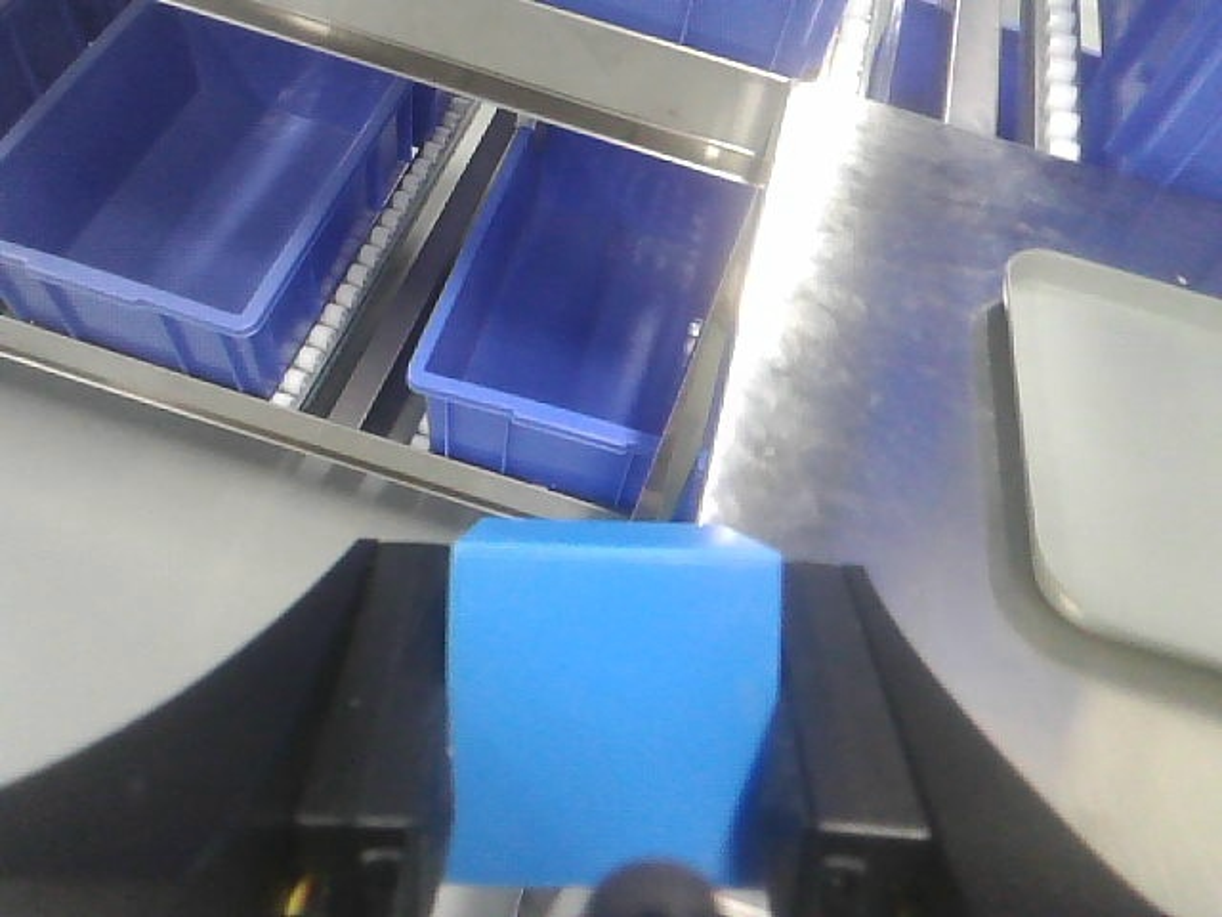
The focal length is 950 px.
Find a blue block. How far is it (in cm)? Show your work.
Location: (617, 644)
Opposite edges: (610, 870), (617, 524)
Apparent span = √((617 - 610)² + (870 - 524)²) = 346 px
Physical span ≈ 3.6 cm
Depth = focal length × physical span / apparent span = 950 × 3.6 / 346 = 9.9 cm
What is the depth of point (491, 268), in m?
1.102
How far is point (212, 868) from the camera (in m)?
0.061
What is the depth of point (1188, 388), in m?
0.475
